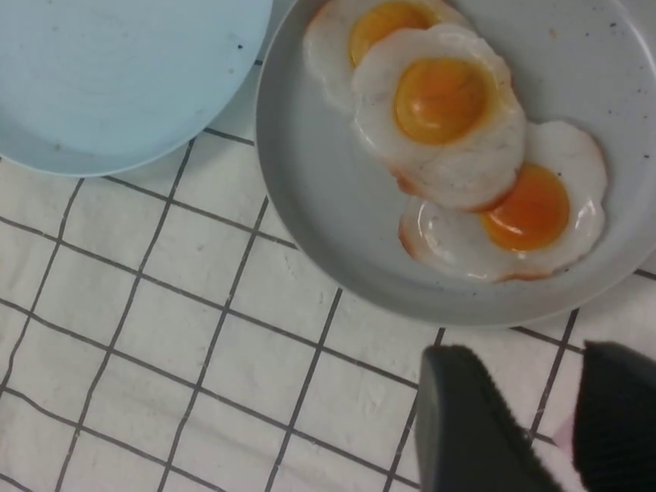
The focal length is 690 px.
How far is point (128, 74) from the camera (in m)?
0.36
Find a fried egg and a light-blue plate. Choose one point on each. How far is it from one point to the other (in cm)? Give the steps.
Fried egg: at (513, 242), depth ≈ 29.6 cm
Light-blue plate: at (96, 39), depth ≈ 36.3 cm
Offset in the image plane ≈ 22.1 cm
Depth offset = 36.3 - 29.6 = 6.7 cm
Distance = √(offset in the image plane² + depth offset²) = √(22.1² + 6.7²) = 23.1 cm
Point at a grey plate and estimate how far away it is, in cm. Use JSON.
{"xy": [571, 9], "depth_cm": 30.9}
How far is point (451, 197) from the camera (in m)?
0.30
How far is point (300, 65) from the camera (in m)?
0.33
